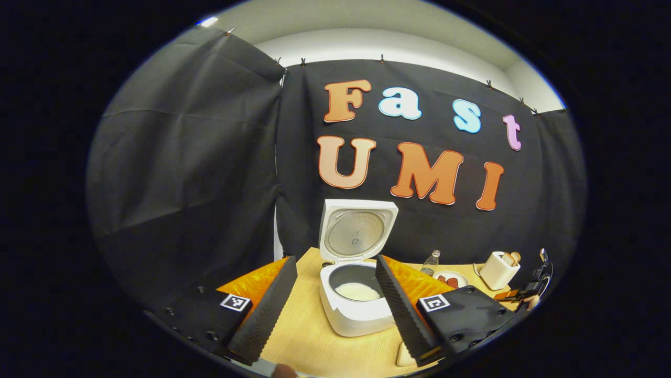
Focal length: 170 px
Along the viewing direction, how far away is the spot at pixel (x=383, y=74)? about 29.3 in
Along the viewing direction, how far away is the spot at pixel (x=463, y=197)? about 28.6 in
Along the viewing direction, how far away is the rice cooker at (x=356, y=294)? about 18.8 in
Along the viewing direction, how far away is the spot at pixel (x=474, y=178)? about 27.2 in
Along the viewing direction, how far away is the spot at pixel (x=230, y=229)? about 28.5 in
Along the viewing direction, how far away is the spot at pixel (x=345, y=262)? about 21.0 in
